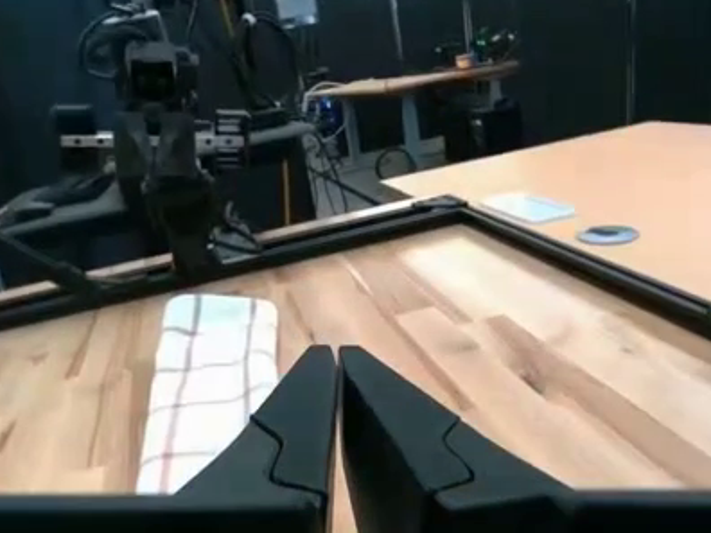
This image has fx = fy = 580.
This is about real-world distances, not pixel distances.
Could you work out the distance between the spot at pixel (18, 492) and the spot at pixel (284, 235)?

Estimated: 50.9 cm.

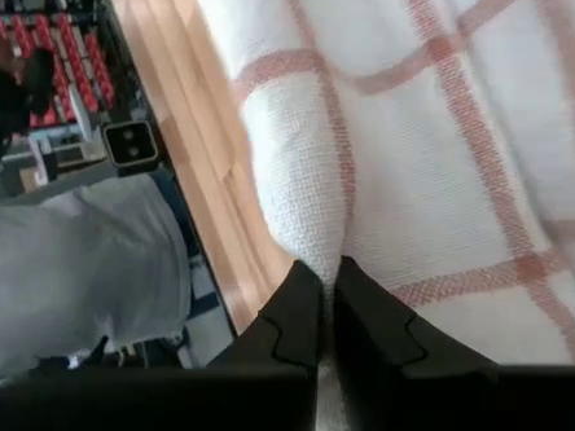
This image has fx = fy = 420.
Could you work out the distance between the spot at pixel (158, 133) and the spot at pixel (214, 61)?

Estimated: 16.8 cm.

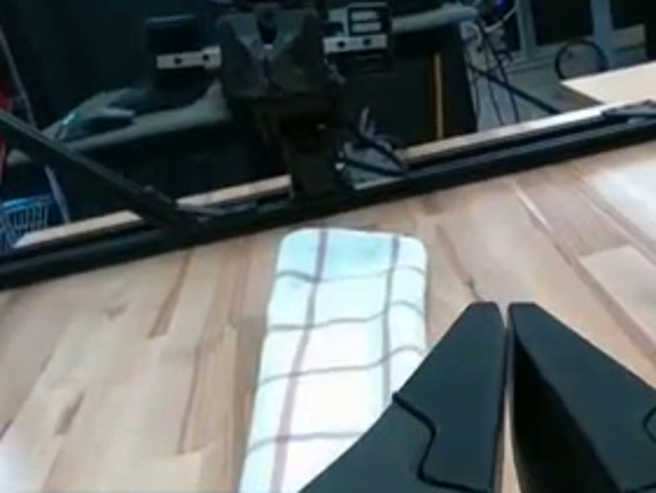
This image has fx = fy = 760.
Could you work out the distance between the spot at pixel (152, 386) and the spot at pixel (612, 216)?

Estimated: 37.5 cm.

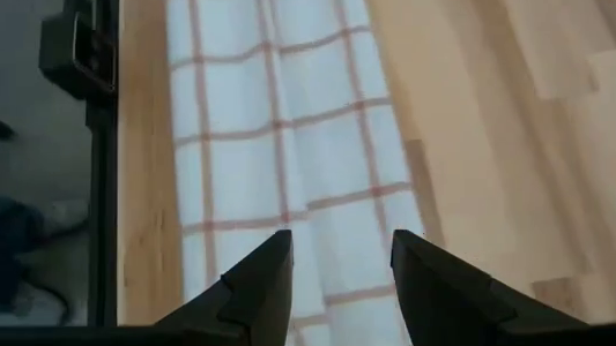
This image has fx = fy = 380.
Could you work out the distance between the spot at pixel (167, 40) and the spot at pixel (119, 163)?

Estimated: 11.2 cm.

